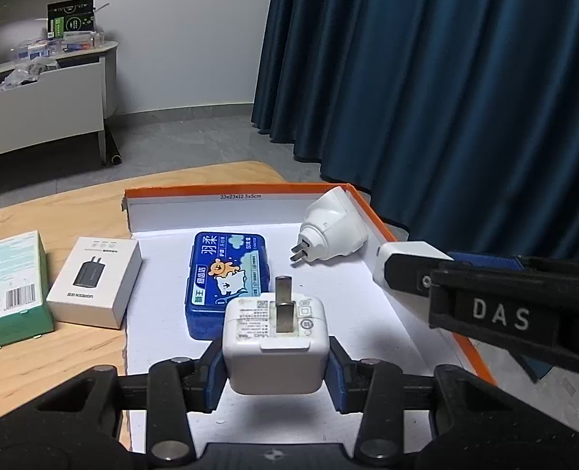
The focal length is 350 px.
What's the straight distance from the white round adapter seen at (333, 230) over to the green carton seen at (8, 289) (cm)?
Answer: 27.7
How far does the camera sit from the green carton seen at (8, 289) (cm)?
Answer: 20.5
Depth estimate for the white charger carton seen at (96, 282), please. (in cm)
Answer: 23.4
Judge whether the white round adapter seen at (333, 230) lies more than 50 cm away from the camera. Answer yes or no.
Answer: no
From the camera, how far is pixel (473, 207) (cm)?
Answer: 91.0
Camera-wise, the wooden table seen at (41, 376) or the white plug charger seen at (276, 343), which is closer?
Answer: white plug charger
